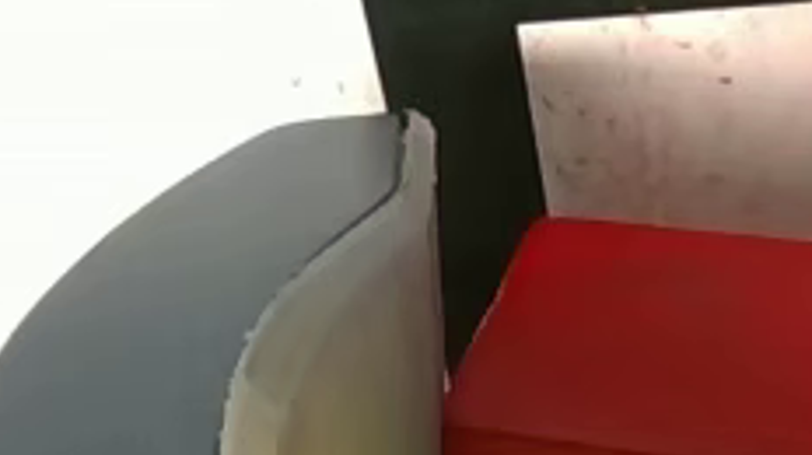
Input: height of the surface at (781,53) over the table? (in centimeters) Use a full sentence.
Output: The surface at (781,53) is 0.0 centimetres above the table.
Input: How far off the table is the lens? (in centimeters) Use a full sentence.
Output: The lens's height over the table is 14.5 centimetres.
